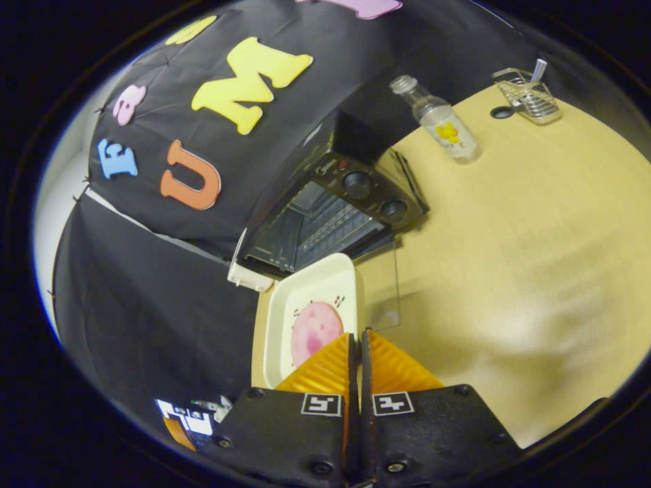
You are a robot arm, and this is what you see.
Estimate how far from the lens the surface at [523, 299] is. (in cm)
15.1 cm.
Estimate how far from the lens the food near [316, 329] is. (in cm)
18.3 cm.
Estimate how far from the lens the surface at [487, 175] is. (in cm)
25.0 cm.
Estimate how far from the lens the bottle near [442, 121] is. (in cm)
23.1 cm.
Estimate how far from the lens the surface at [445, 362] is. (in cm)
19.3 cm.
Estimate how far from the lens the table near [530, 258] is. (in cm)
16.0 cm.
